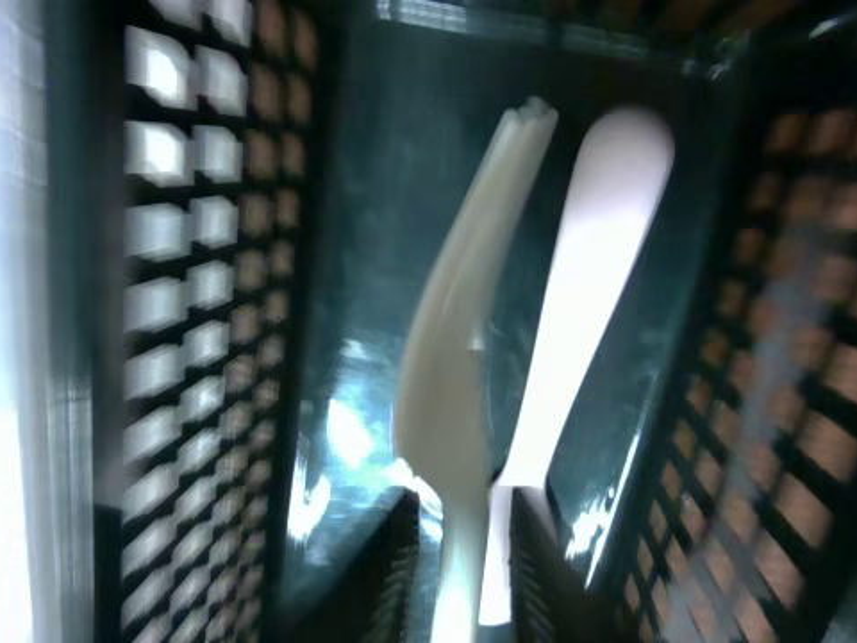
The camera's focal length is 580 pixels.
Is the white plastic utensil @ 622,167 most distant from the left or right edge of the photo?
left
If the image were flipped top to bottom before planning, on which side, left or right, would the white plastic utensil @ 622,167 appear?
right
